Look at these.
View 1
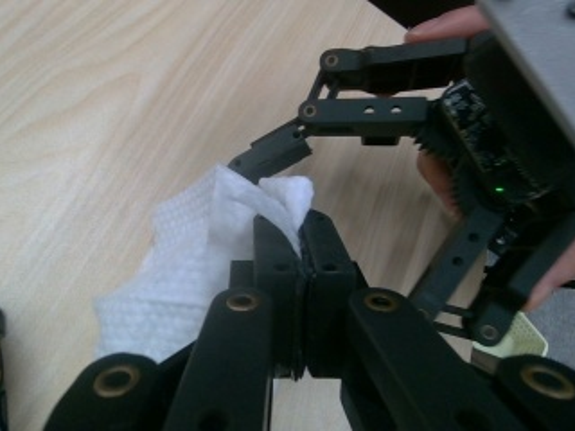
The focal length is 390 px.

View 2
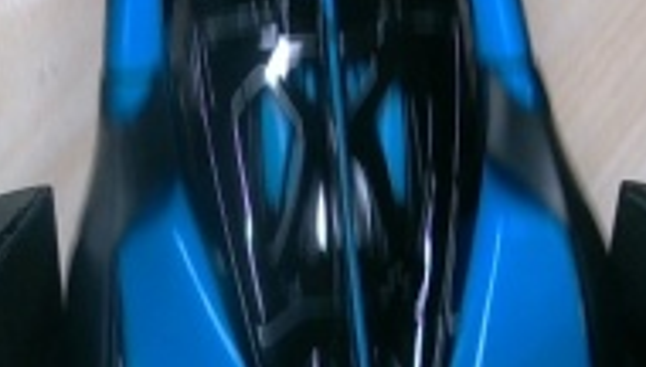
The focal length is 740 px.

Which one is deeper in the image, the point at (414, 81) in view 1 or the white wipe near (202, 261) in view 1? The point at (414, 81) in view 1
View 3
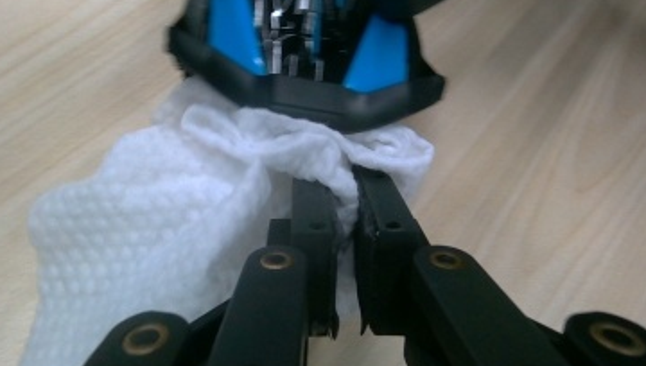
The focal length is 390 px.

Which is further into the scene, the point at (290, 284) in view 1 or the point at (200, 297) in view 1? The point at (200, 297) in view 1
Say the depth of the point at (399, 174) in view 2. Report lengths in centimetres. 8.0 cm
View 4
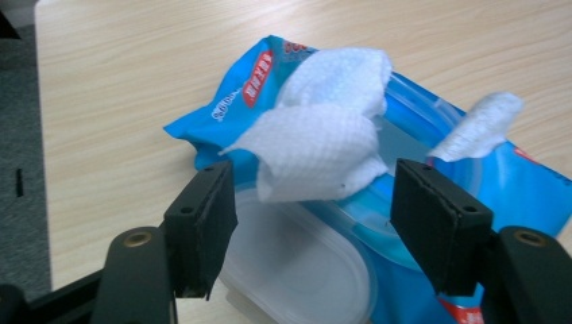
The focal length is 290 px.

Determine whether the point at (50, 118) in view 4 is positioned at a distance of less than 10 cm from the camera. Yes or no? No
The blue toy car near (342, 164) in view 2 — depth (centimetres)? 7.8 cm
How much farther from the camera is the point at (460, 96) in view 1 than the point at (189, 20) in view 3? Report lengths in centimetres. 5.2 cm
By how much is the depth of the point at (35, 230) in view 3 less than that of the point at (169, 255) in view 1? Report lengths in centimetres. 7.5 cm
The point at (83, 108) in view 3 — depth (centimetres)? 10.8 cm
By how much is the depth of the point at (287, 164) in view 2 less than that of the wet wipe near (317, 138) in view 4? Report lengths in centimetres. 2.7 cm
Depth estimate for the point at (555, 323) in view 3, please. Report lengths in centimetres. 12.4 cm
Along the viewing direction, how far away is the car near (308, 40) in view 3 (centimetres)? 9.7 cm
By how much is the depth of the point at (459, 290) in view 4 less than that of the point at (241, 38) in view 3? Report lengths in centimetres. 2.4 cm
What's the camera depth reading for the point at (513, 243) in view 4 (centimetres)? 6.2 cm
